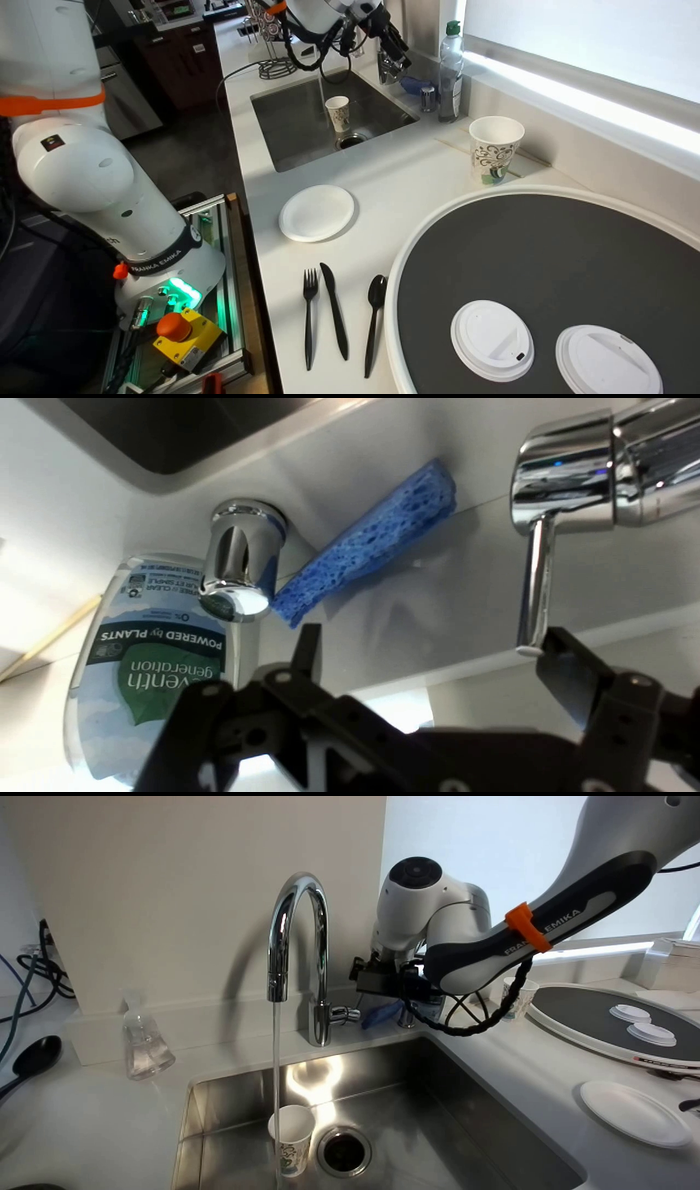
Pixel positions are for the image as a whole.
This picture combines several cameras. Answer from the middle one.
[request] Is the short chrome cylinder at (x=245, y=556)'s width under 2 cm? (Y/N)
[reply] N
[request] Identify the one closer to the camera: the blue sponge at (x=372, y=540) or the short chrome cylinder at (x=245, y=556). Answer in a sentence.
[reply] The blue sponge is nearer.
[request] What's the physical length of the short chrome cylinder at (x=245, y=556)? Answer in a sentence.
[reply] I'd say 7.3 cm.
